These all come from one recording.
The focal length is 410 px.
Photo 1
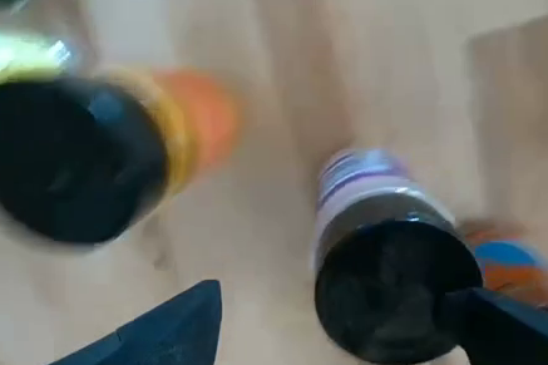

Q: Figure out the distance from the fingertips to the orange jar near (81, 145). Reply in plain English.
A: About 7.3 cm straight-line.
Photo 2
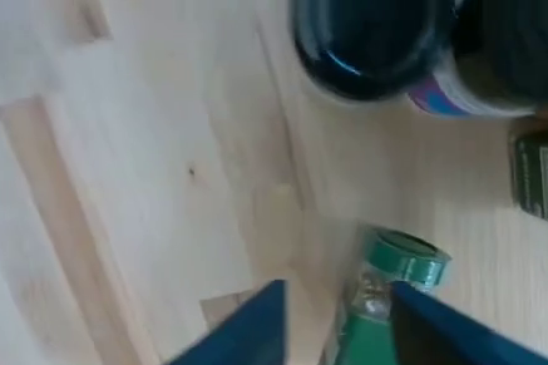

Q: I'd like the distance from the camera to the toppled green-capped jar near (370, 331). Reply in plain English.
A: Estimated at 19.9 cm.
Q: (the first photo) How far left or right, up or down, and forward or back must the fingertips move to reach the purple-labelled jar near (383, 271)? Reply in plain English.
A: The move is 1.1 cm right, 0.7 cm up and 0.0 cm back.
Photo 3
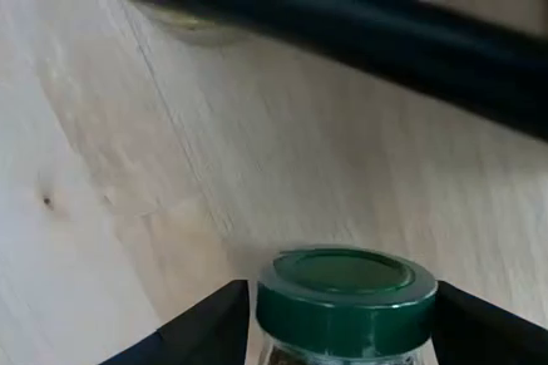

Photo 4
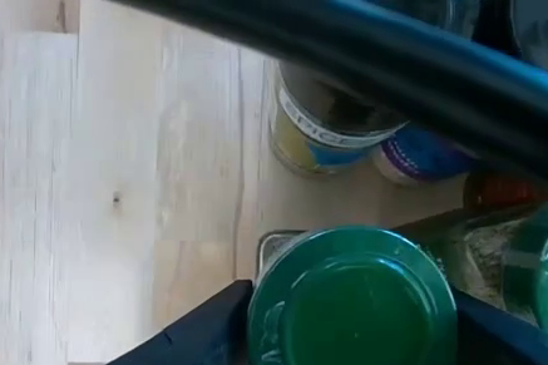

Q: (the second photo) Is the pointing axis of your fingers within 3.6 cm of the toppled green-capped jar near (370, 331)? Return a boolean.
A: false
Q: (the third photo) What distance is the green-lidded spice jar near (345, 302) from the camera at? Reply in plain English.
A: 8.6 cm or so.
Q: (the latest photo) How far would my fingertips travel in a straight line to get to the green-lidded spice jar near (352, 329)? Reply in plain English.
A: Estimated at 2.8 cm.
